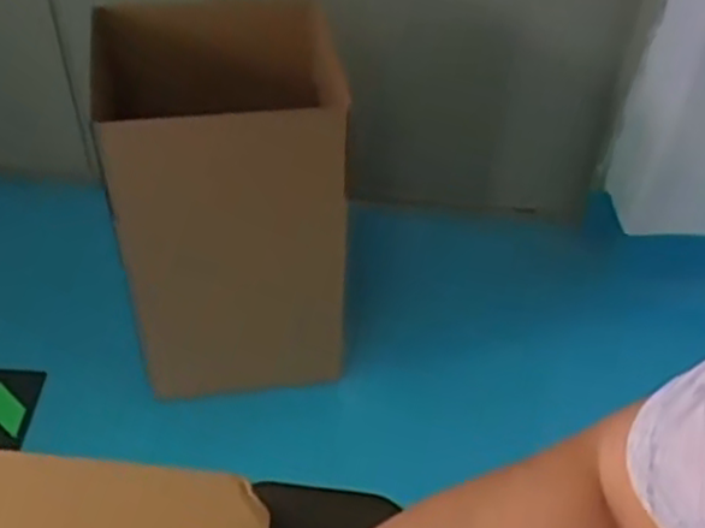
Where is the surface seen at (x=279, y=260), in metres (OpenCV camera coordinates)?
(-0.104, -0.005, 1.229)

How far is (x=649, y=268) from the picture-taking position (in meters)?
1.63

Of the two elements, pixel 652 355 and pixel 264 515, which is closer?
pixel 264 515

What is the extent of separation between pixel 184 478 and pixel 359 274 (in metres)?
0.93

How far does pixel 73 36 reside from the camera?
4.920 ft

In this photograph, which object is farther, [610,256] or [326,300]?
[610,256]

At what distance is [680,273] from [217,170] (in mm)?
969

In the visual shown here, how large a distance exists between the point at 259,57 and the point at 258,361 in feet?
1.54

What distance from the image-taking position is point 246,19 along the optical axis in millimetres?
1213

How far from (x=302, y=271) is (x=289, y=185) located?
0.17 m

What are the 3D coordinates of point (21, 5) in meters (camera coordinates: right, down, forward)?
(-0.567, -0.442, 1.483)

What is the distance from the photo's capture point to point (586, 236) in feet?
5.11

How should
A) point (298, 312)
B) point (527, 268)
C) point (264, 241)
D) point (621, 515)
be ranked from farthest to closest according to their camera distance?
point (527, 268), point (298, 312), point (264, 241), point (621, 515)

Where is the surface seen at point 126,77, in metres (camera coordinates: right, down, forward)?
(-0.352, -0.291, 1.354)

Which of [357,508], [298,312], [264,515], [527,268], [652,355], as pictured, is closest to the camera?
[264,515]

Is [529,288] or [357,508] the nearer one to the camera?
[357,508]

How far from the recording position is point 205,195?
111.5 centimetres

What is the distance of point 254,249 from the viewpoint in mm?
1205

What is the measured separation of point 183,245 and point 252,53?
32.0cm

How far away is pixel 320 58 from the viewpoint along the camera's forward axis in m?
1.26

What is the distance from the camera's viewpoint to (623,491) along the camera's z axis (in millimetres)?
393

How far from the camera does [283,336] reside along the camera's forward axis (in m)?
1.34

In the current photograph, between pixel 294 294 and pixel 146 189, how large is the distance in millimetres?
292
